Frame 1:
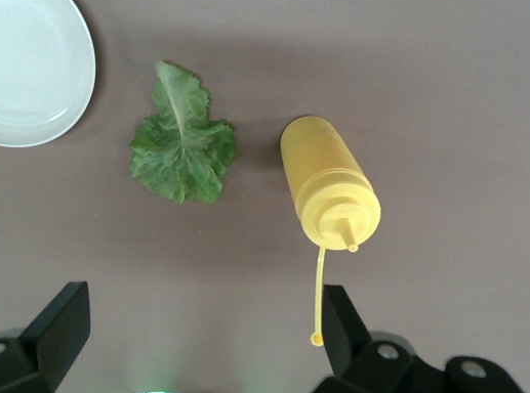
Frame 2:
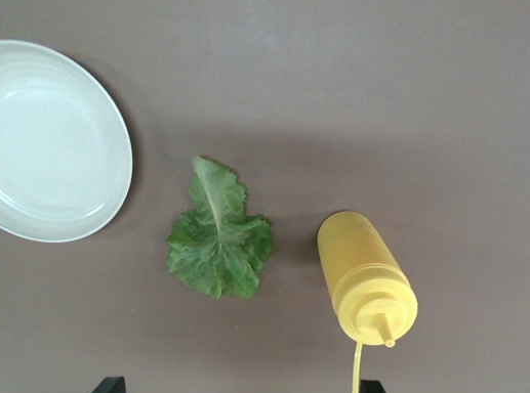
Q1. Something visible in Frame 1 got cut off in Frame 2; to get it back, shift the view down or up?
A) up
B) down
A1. B)

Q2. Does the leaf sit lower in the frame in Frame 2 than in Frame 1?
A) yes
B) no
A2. A)

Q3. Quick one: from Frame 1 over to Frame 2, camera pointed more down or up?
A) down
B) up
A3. B)

